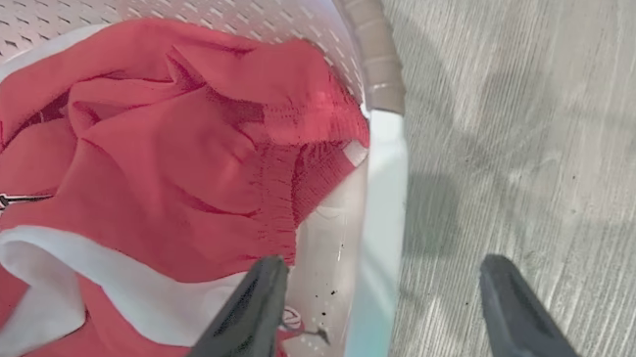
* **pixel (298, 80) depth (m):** 0.198
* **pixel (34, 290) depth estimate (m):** 0.234
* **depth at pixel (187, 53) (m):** 0.220
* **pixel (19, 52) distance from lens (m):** 0.266
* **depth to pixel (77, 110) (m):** 0.226
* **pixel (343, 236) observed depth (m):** 0.248
